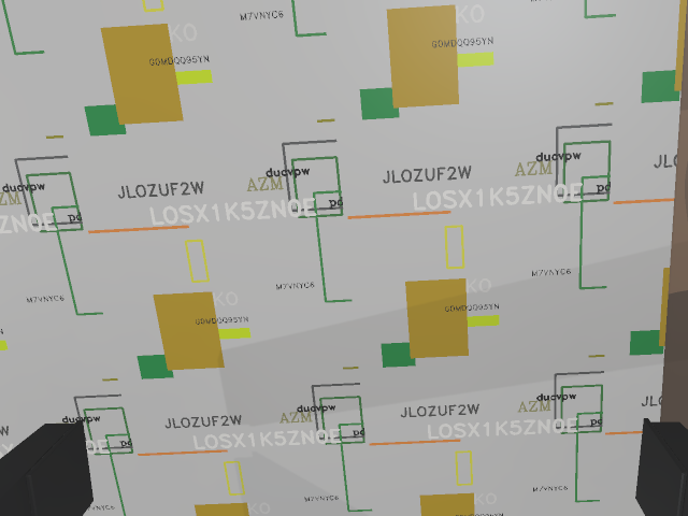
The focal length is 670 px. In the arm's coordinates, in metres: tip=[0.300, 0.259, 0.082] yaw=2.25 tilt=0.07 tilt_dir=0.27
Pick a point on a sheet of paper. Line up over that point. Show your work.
Sheet of paper: at (319, 248)
Where the gripper would land: (372, 410)
Gap right in the picture ≈ -0.010 m
Gap up in the picture ≈ 0.037 m
Picture right, in the arm's axes = (cos(yaw), sin(yaw)) = (cos(2.25), sin(2.25)) = (-0.628, 0.778)
Picture up, in the arm's axes = (-sin(yaw), cos(yaw)) = (-0.778, -0.628)
Move = gap right · picture right + gap up · picture up = -0.010 · (-0.628, 0.778) + 0.037 · (-0.778, -0.628) = (-0.023, -0.031) m
New position = tip + move = (0.300, 0.259) + (-0.023, -0.031) = (0.277, 0.228) m
Distance to move = √((-0.023)² + (-0.031)²) = 0.039 m
Lined up already (within 0.02 m)? 0.039 ≥ 0.02, so no
